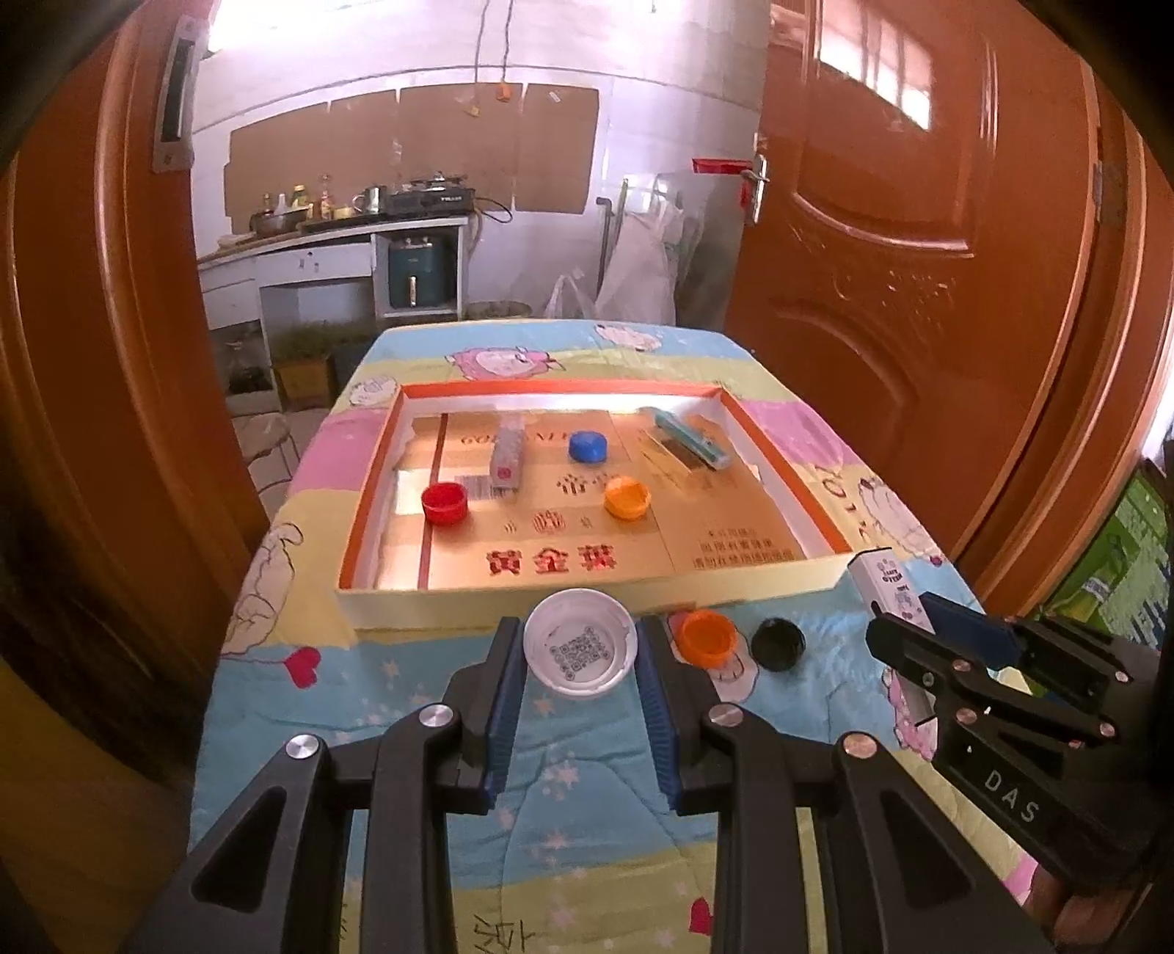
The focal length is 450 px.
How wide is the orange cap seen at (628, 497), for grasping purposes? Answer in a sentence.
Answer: For the orange cap seen at (628, 497), the width is 3.1 cm.
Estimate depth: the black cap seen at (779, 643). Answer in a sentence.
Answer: From the lens, the black cap seen at (779, 643) is about 22.3 cm away.
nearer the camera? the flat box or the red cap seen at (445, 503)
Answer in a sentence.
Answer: From the camera's viewpoint, the closer of the flat box and the red cap seen at (445, 503) is the flat box.
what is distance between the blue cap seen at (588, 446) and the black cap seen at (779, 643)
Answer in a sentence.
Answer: The distance from the blue cap seen at (588, 446) to the black cap seen at (779, 643) is 19.6 cm.
